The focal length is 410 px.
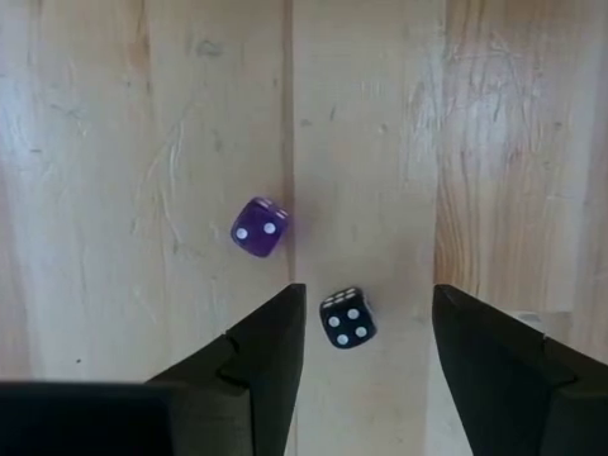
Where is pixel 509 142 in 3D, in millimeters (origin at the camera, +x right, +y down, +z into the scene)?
(60, -25, 117)

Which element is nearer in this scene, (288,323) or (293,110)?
(288,323)

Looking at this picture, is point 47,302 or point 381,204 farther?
point 47,302

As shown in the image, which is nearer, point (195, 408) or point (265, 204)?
point (195, 408)

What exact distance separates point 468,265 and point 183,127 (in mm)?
98

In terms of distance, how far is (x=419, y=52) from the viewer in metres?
0.116

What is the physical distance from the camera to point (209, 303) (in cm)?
13.8

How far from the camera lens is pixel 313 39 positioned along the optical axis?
12.0 cm

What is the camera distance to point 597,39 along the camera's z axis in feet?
0.358

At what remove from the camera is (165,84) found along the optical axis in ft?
0.420

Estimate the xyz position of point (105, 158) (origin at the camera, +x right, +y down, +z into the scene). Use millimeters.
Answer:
(-62, -22, 134)

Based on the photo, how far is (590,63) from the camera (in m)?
0.110

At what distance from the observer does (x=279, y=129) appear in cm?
12.5

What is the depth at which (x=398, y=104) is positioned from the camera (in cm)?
11.9

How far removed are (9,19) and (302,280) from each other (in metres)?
0.120

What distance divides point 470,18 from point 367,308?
89 millimetres

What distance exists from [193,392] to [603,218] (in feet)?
0.414

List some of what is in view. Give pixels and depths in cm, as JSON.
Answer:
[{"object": "tiny black die", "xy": [347, 317], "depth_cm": 12.4}, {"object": "tiny purple die", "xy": [261, 228], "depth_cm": 11.7}]
